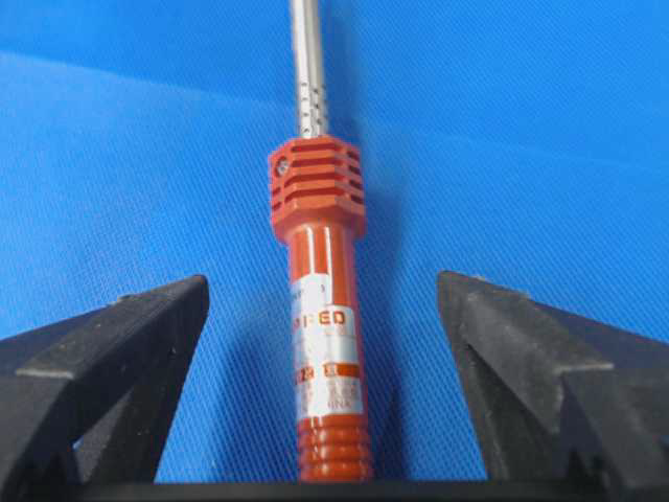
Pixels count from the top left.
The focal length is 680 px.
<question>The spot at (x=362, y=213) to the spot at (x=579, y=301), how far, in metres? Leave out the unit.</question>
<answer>0.062</answer>
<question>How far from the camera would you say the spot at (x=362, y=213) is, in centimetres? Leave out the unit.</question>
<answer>16.5</answer>
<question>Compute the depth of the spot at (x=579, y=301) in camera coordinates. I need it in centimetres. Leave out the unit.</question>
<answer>17.6</answer>
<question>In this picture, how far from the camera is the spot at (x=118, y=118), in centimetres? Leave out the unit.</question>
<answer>21.8</answer>
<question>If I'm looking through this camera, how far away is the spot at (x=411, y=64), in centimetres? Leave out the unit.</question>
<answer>21.8</answer>
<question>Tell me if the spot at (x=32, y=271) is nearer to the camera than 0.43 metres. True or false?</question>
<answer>true</answer>
